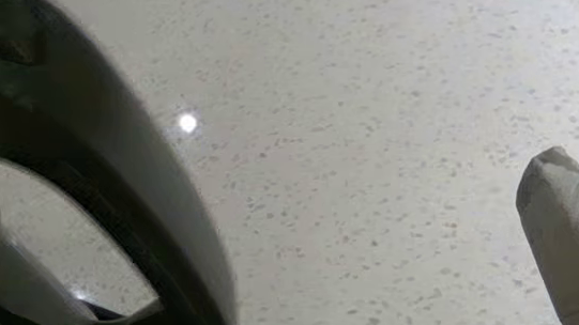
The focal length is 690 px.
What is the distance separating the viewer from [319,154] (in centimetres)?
36.4

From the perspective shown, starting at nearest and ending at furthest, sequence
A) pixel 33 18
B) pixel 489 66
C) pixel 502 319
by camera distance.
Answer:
pixel 33 18, pixel 502 319, pixel 489 66

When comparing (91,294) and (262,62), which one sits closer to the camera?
(91,294)

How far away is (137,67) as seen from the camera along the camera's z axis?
16.99 inches

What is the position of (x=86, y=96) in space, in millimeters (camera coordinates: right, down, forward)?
(-35, -12, 118)

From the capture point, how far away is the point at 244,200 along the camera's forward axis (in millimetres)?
353

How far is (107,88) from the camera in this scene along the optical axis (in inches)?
4.92

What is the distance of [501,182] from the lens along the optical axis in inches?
13.29

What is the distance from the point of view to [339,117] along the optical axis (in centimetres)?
37.9

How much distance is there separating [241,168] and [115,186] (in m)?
0.24

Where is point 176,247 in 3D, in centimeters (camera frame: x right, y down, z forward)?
(-2.4, 1.8, 14.0)

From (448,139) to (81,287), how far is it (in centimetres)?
19.8

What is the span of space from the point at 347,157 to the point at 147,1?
7.94 inches

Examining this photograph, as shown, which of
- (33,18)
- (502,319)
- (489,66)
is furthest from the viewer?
(489,66)

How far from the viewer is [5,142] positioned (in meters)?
0.11

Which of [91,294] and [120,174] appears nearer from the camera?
[120,174]

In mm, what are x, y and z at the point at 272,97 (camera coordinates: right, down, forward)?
(-11, -36, 397)

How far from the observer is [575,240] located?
0.306 feet

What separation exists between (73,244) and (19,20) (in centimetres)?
25.8

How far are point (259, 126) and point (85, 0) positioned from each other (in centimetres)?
19.1

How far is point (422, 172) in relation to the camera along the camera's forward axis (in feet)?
1.14

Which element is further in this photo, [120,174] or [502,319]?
[502,319]

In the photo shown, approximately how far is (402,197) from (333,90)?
0.274 ft
